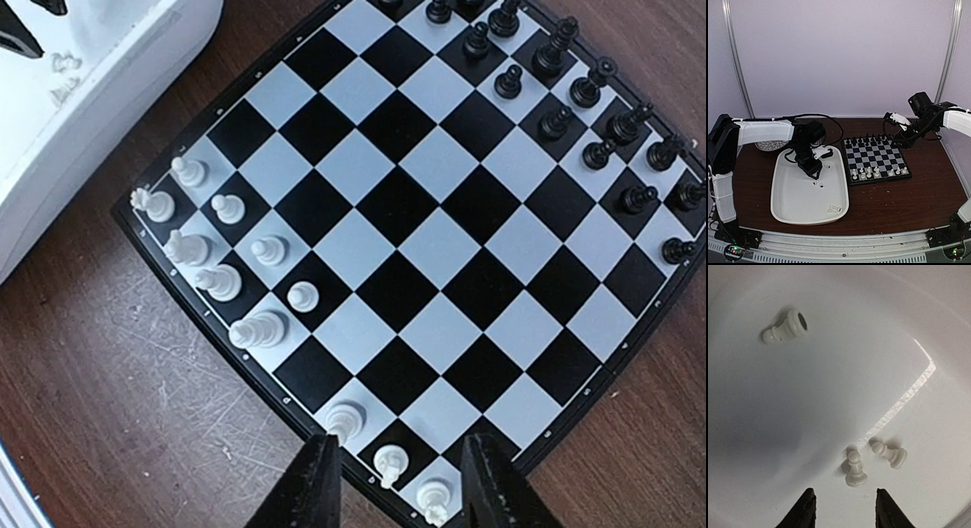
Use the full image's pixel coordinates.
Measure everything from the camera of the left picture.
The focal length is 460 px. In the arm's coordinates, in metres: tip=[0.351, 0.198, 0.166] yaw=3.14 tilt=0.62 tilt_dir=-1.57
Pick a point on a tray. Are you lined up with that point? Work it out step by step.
Tray: pixel (75, 96)
Where the gripper would land if lowered vertically: (401, 375)
Offset right in the picture ≈ -0.162 m
Offset up in the picture ≈ 0.135 m
Picture right, in the arm's axes = (cos(yaw), sin(yaw)) = (cos(3.14), sin(3.14)) = (-1.000, 0.002)
Picture up, in the arm's axes = (-sin(yaw), cos(yaw)) = (-0.002, -1.000)
Move = offset right × picture right + offset up × picture up = -0.162 × (-1.000, 0.002) + 0.135 × (-0.002, -1.000) = (0.162, -0.135) m
Goal = tip + move = (0.351, 0.198) + (0.162, -0.135) = (0.513, 0.063) m
Distance to move = √(0.162² + (-0.135)²) = 0.211 m
Lined up (within 0.02 m)? 0.211 ≥ 0.02, so no
